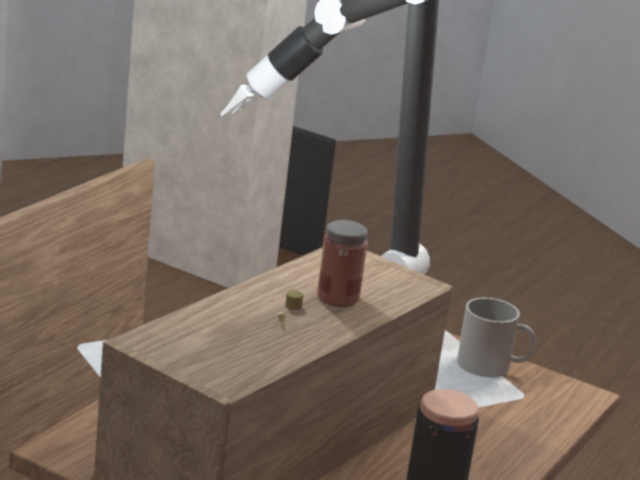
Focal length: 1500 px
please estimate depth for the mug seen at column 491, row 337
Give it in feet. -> 8 ft
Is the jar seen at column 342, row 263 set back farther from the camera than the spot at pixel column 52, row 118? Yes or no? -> no
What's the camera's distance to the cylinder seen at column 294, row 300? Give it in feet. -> 7 ft
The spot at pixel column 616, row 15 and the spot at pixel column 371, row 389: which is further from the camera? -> the spot at pixel column 616, row 15
